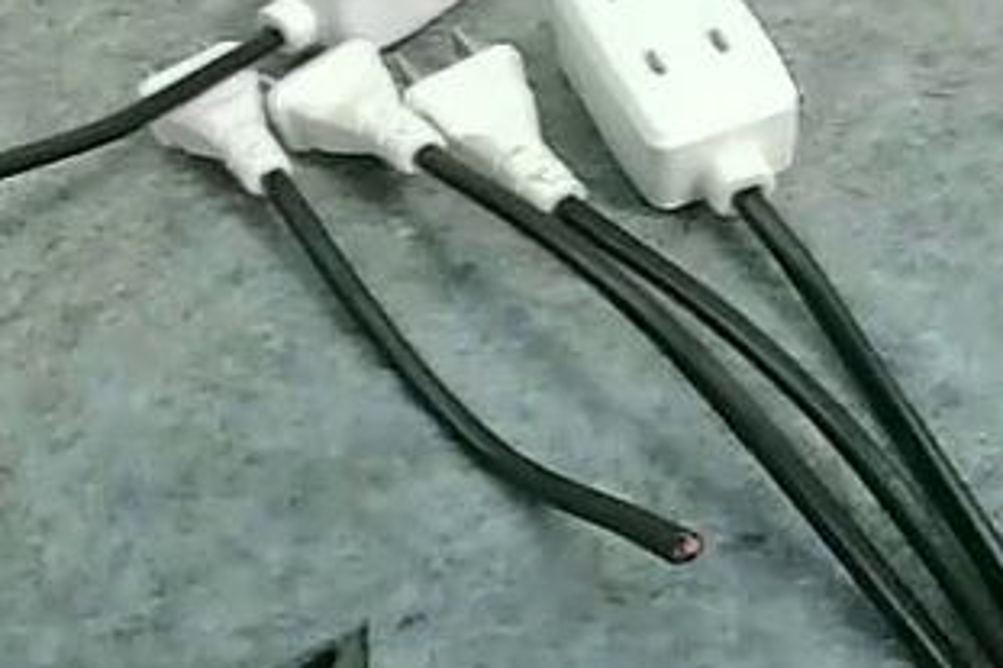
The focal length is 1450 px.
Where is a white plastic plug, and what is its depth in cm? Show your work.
Pixel: (685, 85)
Opposite edges: (599, 124), (760, 29)
Size in the image = √((760 − 599)² + (124 − 29)²) = 187 px
Actual size ≈ 3.2 cm
Distance = focal length × actual size ÷ size in the image = 1450 × 3.2 ÷ 187 = 24.8 cm
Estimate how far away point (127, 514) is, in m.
0.238
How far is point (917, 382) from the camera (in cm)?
22.7
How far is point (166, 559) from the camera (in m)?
0.231
